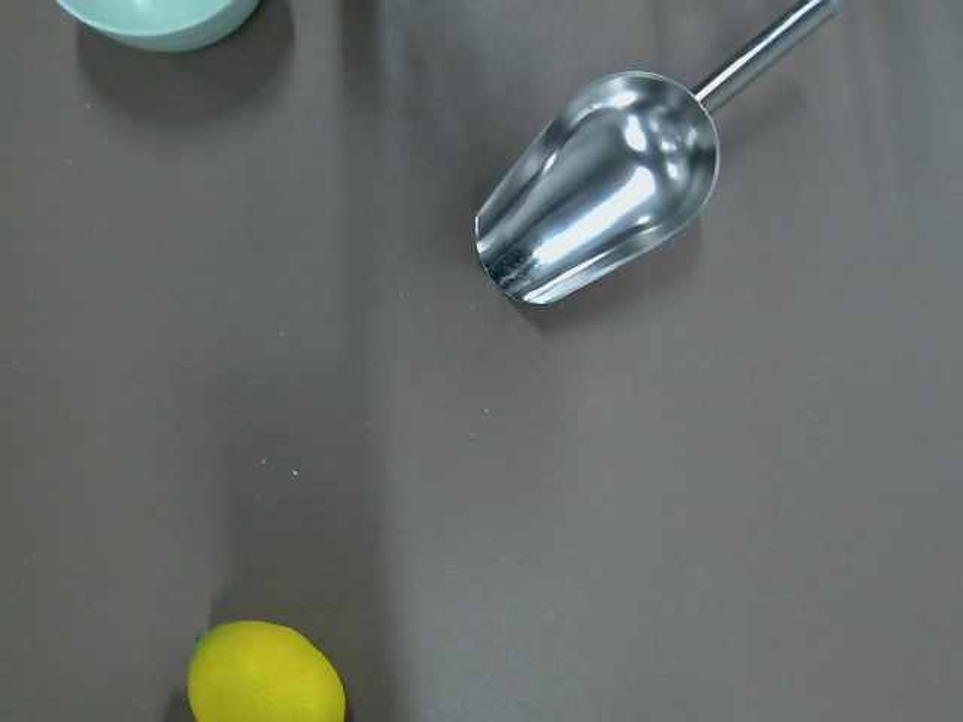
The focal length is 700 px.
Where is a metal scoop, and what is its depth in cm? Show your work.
Pixel: (620, 172)
Edges: (597, 79), (713, 184)
Apparent size = sqrt((713 - 597)**2 + (184 - 79)**2) = 156 px
Actual size ~ 8.8 cm
Depth = focal length * actual size / apparent size = 700 * 8.8 / 156 = 39.5 cm
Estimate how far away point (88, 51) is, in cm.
42.9
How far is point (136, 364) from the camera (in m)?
0.41
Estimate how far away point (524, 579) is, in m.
0.40
